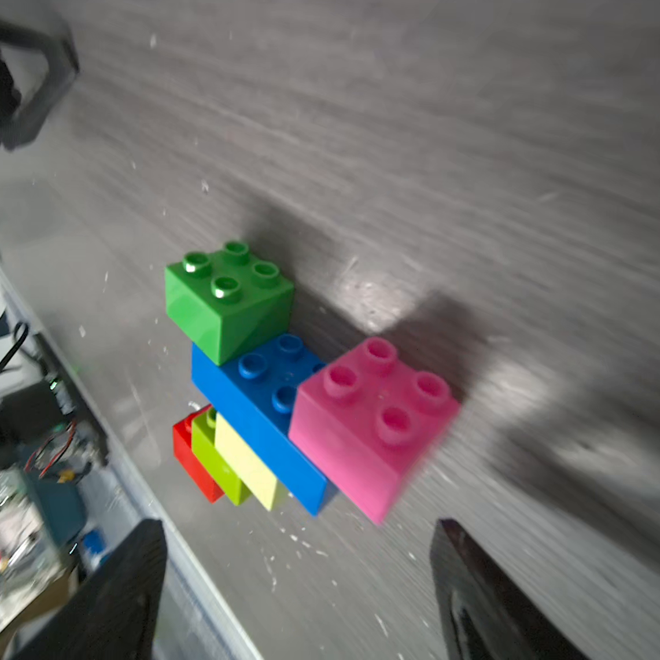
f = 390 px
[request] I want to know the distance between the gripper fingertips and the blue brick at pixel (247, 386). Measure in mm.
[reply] 46 mm
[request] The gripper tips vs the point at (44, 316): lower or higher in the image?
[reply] Lower
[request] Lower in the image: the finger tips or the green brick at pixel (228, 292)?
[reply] The finger tips
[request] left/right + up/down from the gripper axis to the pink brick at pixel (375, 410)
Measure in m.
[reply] Right: 0.015 m, then up: 0.025 m
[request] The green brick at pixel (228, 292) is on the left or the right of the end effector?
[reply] Left
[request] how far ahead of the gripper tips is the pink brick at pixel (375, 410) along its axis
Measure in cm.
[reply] 1.5 cm
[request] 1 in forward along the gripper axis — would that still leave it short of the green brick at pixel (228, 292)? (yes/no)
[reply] Yes
